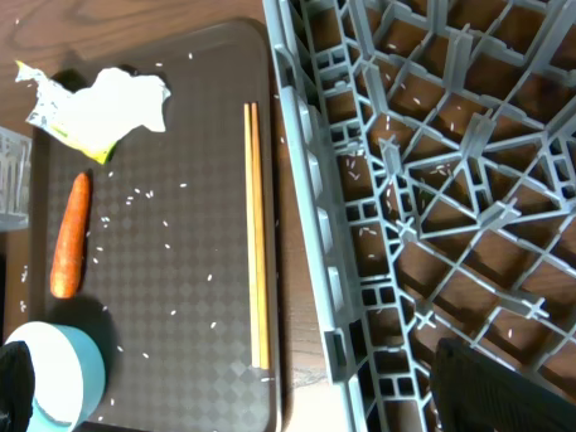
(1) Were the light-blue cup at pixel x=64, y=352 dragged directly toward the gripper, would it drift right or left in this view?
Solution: right
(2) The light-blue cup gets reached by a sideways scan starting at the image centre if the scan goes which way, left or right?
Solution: left
